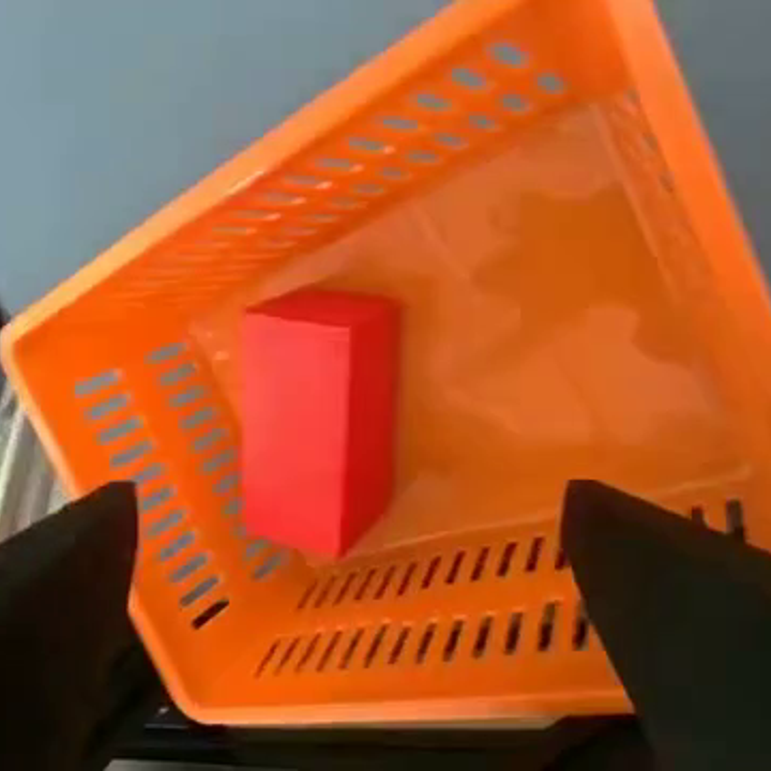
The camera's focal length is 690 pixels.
Prompt: Compute the distance between the fingertips and the red block.
Response: The straight-line distance between the gripper tips and the red block is 6cm.

